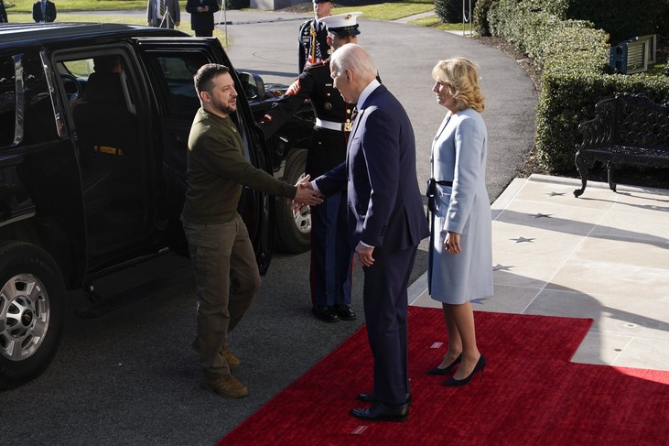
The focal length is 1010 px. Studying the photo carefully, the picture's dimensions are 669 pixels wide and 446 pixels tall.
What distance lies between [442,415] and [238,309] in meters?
1.43

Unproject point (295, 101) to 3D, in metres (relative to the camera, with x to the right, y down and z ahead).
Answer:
(-0.28, -0.86, 7.12)

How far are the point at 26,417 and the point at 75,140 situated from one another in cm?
167

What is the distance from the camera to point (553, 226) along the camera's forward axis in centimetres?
948

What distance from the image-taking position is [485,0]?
92.1ft

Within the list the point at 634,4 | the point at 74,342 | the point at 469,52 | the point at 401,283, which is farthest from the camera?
the point at 469,52

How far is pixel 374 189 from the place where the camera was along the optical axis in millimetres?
5186

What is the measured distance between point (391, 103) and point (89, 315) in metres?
2.46

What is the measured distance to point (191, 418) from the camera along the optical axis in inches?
220

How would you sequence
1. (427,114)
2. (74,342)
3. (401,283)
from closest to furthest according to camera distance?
(401,283) → (74,342) → (427,114)

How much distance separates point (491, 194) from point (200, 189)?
5.57 meters

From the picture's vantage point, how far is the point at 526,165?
11968 millimetres

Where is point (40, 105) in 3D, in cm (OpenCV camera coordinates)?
(-173, -69, 590)

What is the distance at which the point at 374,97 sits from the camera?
208 inches

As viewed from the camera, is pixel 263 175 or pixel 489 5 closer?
pixel 263 175

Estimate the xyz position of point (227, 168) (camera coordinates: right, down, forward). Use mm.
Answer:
(-596, -301, 5602)

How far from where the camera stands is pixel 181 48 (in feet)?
23.1

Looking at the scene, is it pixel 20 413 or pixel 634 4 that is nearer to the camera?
pixel 20 413

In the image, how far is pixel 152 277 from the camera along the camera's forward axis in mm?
8032

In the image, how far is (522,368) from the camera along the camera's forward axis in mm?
6212

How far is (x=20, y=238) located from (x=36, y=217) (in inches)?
6.7

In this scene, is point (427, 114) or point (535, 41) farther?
point (535, 41)

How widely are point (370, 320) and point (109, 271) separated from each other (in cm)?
209
